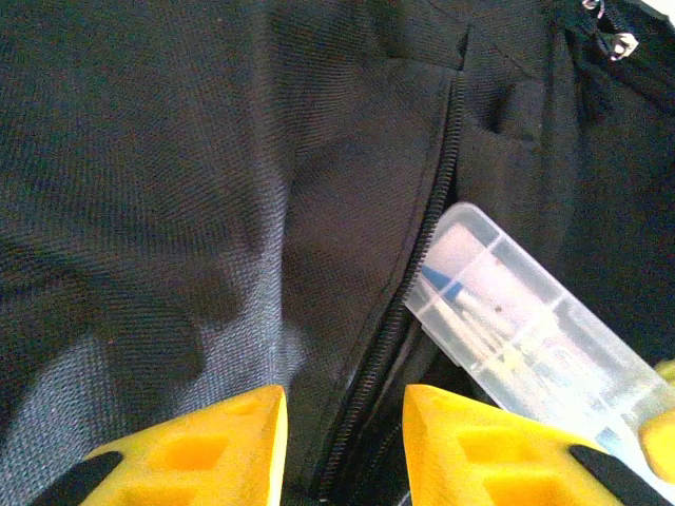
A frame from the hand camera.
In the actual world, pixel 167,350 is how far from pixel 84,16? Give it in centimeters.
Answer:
8.4
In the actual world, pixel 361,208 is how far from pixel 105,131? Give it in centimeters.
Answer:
7.1
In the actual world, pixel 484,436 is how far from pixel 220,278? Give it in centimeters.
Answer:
6.7
